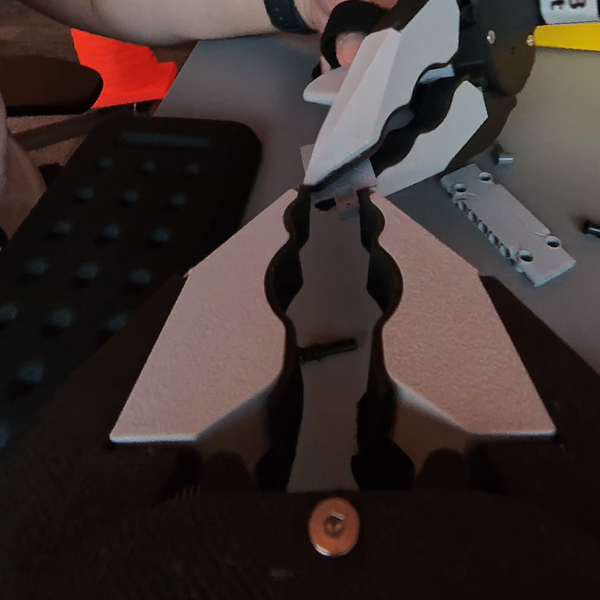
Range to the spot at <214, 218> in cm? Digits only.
20.5
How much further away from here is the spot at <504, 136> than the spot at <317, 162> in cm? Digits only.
8.6
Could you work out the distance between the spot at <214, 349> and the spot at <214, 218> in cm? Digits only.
13.4
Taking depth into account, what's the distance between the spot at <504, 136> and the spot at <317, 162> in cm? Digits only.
15.2
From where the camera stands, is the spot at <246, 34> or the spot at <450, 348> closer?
spot at <450, 348>
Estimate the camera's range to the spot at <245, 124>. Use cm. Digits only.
25.8
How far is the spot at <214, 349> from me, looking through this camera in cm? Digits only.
8.2
